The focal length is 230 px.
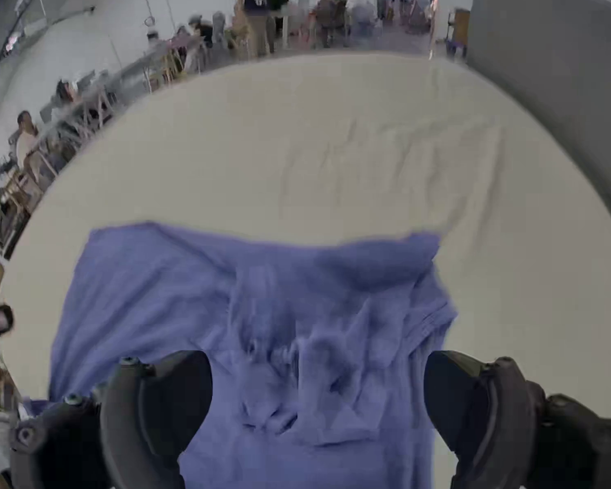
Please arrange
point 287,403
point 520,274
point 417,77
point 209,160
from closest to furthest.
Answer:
1. point 287,403
2. point 520,274
3. point 209,160
4. point 417,77

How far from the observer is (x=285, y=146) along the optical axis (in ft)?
1.257

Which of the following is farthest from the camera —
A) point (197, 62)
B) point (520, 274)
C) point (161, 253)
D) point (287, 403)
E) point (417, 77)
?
point (197, 62)

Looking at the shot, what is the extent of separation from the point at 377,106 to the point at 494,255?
0.399 meters

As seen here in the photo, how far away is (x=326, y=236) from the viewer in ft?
0.872

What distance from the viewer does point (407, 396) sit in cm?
15.5

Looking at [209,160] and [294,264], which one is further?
[209,160]

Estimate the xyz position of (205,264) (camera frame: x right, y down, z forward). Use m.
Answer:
(-0.123, 0.024, 0.266)

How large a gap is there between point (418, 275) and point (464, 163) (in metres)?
0.239

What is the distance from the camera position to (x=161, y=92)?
3.218ft

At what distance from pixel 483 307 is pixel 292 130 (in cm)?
41.7

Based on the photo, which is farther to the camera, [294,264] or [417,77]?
[417,77]

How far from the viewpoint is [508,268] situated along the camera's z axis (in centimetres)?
20.4

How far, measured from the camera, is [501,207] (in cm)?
25.1

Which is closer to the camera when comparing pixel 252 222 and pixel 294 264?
pixel 294 264

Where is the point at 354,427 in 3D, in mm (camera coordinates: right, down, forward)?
(38, 149, 148)

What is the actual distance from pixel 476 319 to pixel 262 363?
21.4 centimetres

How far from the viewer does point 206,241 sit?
0.929 feet

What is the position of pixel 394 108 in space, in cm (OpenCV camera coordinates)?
(19.5, -30.3, 43.2)

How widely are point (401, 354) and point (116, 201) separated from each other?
1.892 feet

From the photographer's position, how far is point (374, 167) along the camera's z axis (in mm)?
322

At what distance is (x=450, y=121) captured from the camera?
389 mm

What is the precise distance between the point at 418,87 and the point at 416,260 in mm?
585
